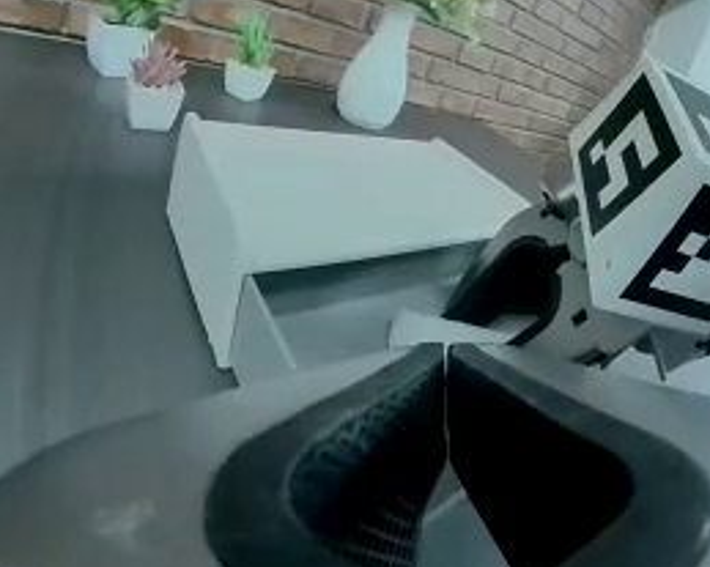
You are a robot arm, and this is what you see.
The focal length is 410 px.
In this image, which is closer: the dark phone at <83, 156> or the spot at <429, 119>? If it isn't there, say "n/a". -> n/a
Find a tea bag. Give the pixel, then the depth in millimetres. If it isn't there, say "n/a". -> n/a
From where this photo was taken, how far away is the spot at <371, 31> (millimetres)? -> around 650 millimeters
Give the pixel coordinates of any box. If it isn't there, say "n/a". -> <308, 223>
